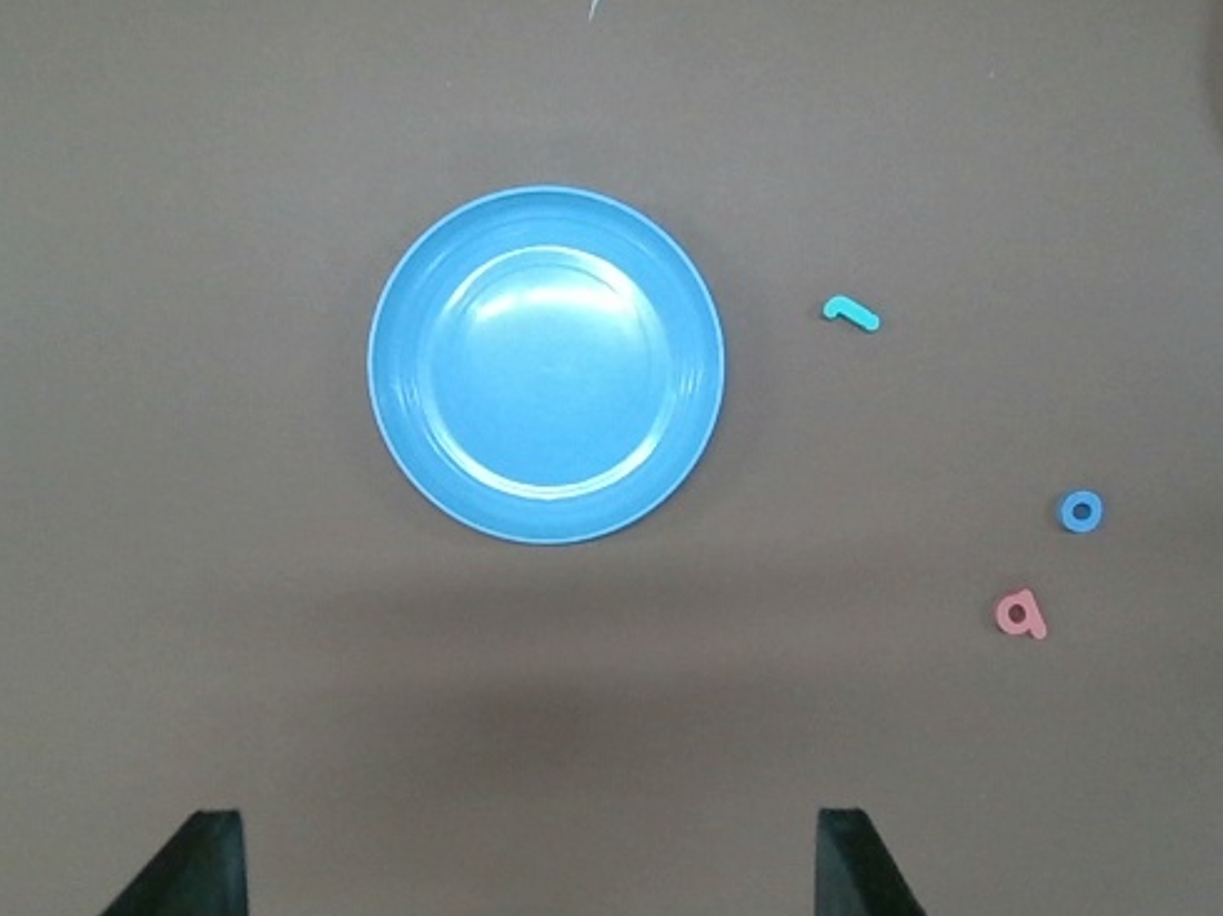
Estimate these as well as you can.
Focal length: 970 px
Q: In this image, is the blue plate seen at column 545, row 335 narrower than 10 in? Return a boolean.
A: True
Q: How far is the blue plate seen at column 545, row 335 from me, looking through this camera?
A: 21.7 in
